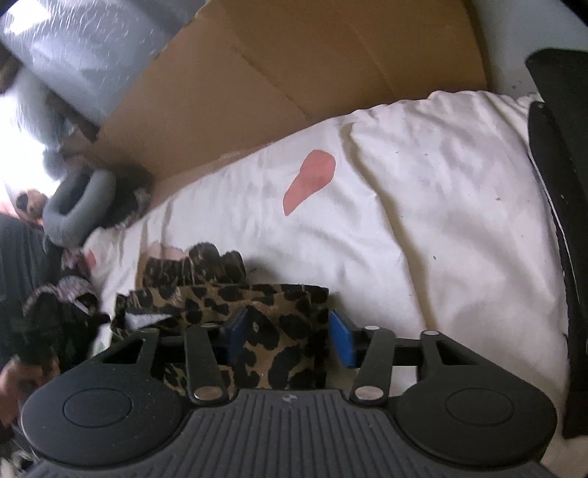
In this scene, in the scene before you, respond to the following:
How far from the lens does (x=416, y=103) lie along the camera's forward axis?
20.0 centimetres

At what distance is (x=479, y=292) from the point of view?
12.7cm

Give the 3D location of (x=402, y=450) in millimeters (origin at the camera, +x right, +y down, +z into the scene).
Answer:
(21, 38, 38)

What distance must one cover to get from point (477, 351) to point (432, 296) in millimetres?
44

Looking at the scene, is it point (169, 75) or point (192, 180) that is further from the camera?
point (192, 180)

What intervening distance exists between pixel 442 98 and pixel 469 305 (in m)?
0.18

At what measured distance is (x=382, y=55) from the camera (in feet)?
0.65

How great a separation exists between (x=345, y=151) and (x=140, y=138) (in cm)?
47.5

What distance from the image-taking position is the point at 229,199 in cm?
33.7

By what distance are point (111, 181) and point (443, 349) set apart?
0.75 metres

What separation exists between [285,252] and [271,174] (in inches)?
4.58

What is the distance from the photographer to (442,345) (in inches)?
3.02

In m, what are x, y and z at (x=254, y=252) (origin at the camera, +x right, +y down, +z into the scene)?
(-0.034, 0.004, 0.258)

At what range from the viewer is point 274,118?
0.34 metres

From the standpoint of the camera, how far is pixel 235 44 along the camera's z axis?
0.22m

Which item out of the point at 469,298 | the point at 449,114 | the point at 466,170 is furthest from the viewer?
the point at 449,114

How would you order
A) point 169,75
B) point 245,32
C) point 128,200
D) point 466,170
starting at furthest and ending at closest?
1. point 128,200
2. point 169,75
3. point 245,32
4. point 466,170

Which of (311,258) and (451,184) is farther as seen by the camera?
(311,258)

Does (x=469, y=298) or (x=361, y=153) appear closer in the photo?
(x=469, y=298)

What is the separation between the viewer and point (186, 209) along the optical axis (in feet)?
1.30

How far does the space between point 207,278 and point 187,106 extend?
0.981 feet

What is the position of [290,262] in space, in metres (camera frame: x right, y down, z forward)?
(0.000, 0.011, 0.225)

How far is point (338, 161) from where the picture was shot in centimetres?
24.1
